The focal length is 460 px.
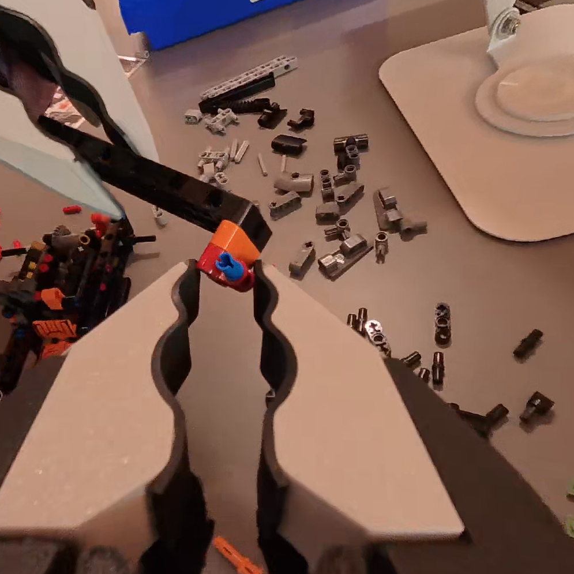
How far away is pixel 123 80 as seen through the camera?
6.51 inches

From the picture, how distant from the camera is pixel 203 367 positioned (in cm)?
25.8

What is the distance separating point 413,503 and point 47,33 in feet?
0.600

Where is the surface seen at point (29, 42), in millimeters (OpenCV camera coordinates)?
(-102, -95, 173)

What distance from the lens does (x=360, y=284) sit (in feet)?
0.916

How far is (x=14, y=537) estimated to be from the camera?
0.184ft

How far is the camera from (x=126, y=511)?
6.2 centimetres

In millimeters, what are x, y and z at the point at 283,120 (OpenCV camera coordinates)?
(-8, -136, 394)

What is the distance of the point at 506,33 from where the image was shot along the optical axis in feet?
1.245

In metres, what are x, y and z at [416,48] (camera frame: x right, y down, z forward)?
(0.101, -0.197, 0.417)

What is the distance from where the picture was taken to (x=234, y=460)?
0.223 m

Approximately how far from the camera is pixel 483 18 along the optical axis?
434mm

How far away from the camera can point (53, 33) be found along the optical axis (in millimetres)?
159
